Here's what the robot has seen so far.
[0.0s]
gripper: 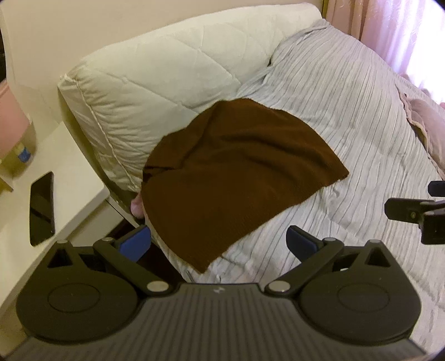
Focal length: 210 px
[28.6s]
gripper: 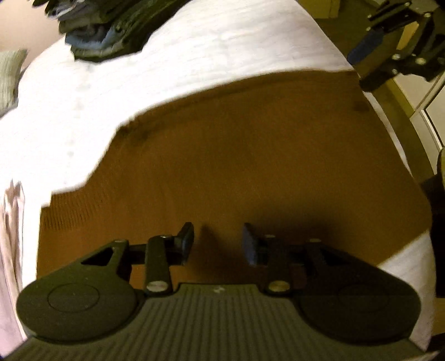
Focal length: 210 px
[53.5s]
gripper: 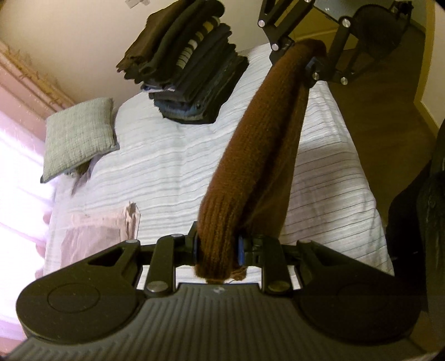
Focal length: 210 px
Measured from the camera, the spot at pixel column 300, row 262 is 8 cm away.
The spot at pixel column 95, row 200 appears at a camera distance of 79 cm.
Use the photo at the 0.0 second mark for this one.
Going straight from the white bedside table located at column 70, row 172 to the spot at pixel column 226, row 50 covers 48 cm.
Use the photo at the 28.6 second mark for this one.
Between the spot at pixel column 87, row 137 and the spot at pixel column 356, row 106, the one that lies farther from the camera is the spot at pixel column 87, row 137.
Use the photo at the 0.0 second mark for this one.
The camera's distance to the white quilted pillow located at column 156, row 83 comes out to 38 cm.
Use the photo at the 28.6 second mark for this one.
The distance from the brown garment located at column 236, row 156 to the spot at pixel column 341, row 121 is 11 cm.
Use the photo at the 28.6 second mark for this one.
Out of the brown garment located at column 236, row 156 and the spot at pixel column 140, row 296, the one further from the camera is the brown garment located at column 236, row 156.
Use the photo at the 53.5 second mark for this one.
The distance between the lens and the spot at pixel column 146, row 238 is 58 cm.
